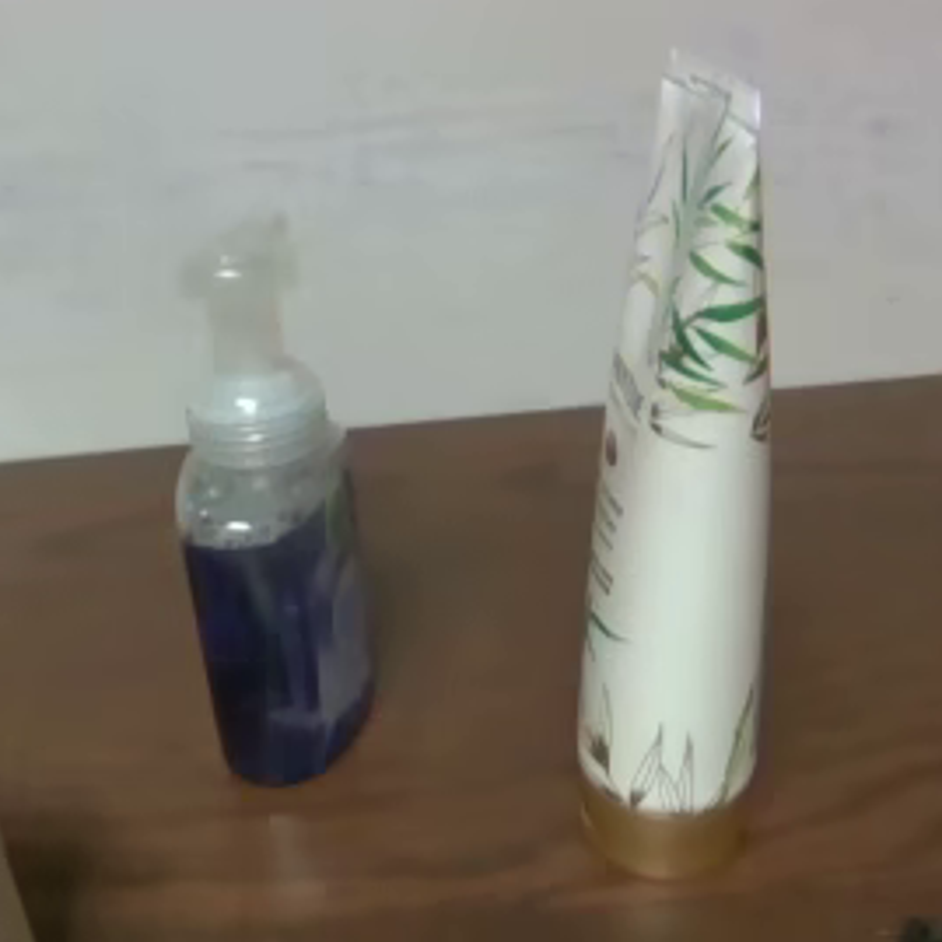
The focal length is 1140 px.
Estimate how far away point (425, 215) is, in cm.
54.0
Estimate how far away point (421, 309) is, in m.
0.56
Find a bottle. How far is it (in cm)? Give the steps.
Position in the image: (267, 509)
Edges: (181, 516), (346, 489)
Size in the image = √((346 − 181)² + (516 − 489)²) = 167 px
True size ≈ 5.1 cm
Depth = focal length × true size / size in the image = 1140 × 5.1 / 167 = 34.8 cm
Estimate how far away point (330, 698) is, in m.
0.36
